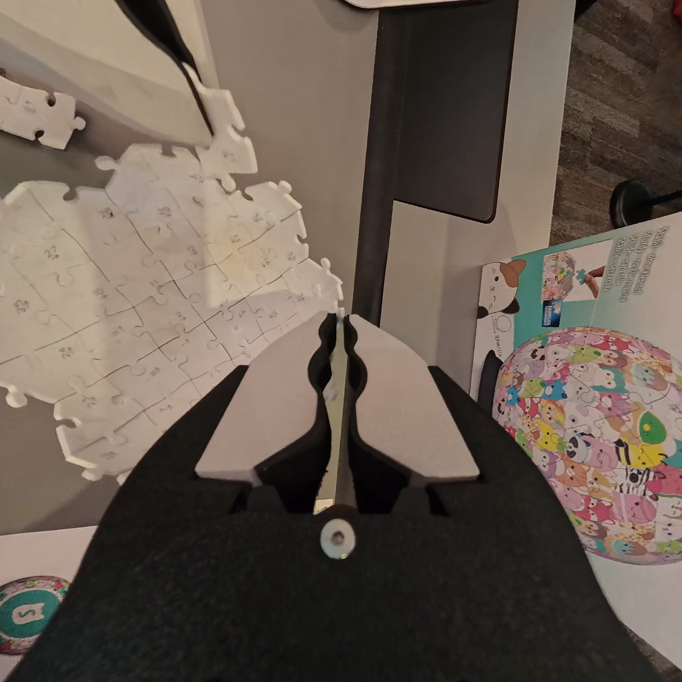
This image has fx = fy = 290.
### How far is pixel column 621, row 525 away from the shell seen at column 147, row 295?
Pixel column 621, row 525 and the shell seen at column 147, row 295 sit about 258 millimeters from each other.

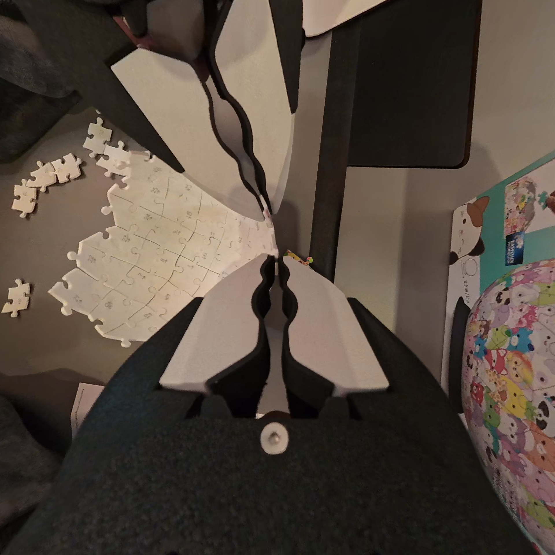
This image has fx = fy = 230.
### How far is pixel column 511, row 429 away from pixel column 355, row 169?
Pixel column 511, row 429 and pixel column 355, row 169 sit about 195 millimeters from each other.

